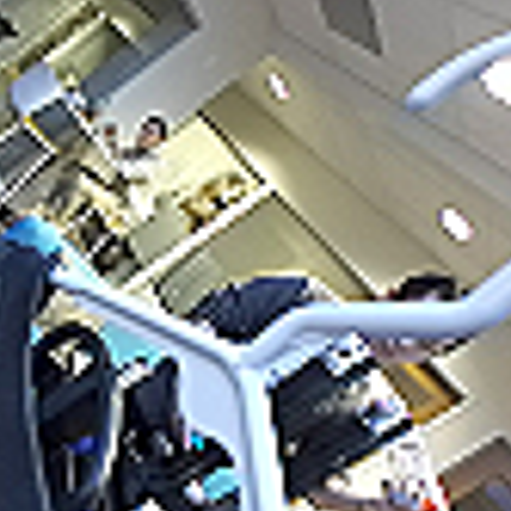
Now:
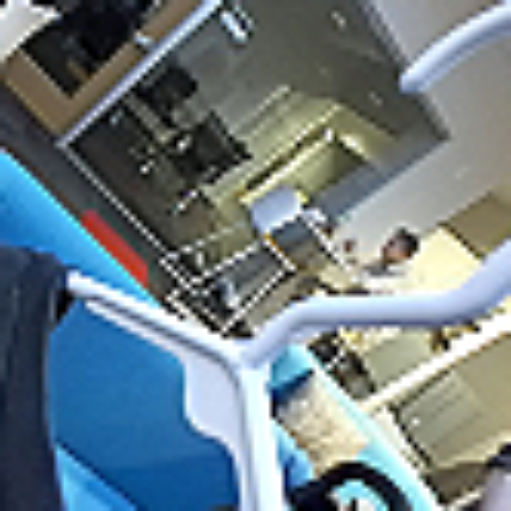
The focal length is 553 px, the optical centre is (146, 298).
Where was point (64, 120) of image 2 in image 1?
out of view
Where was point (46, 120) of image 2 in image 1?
out of view
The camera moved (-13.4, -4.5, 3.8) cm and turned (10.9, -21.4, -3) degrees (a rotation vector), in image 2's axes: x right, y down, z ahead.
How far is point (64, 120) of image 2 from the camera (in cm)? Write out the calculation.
Same point in image 1: out of view, so can't triangulate
Depth by eye ≈ 335.0 cm
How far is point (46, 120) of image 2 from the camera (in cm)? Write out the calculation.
Same point in image 1: out of view, so can't triangulate
Depth by eye ≈ 337.2 cm
